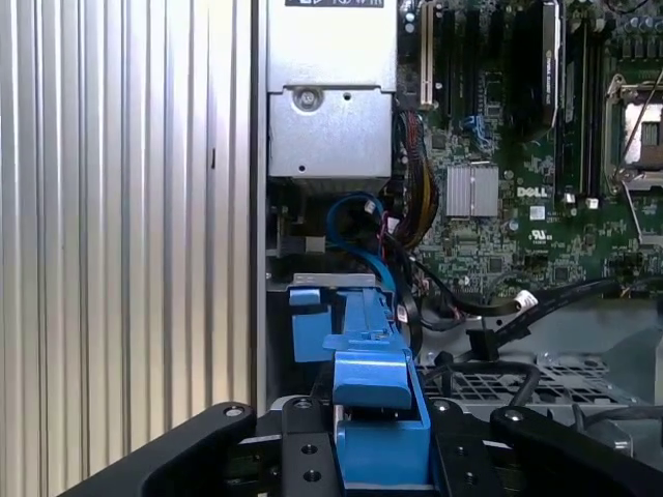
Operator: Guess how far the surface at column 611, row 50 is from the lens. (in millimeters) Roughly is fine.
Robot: 340
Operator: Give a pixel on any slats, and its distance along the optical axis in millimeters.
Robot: column 125, row 207, 376mm
